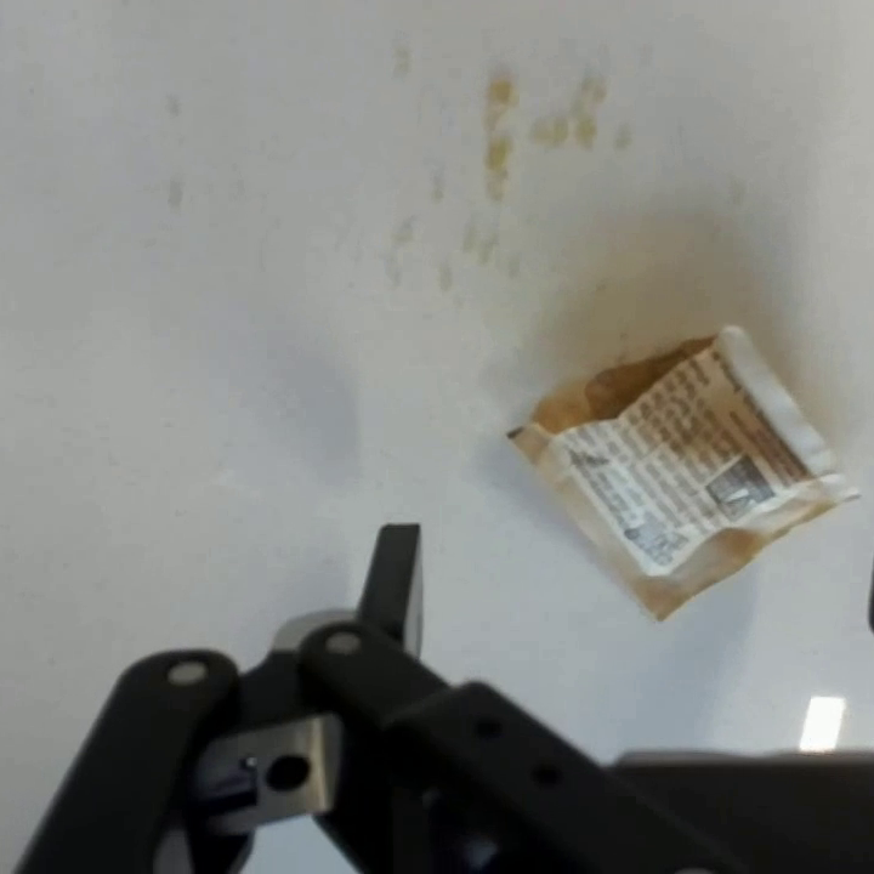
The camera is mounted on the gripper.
depth reading for the brown sachet at pixel <680, 472>	16.8cm
the brown sachet at pixel <680, 472> width across	4.8cm
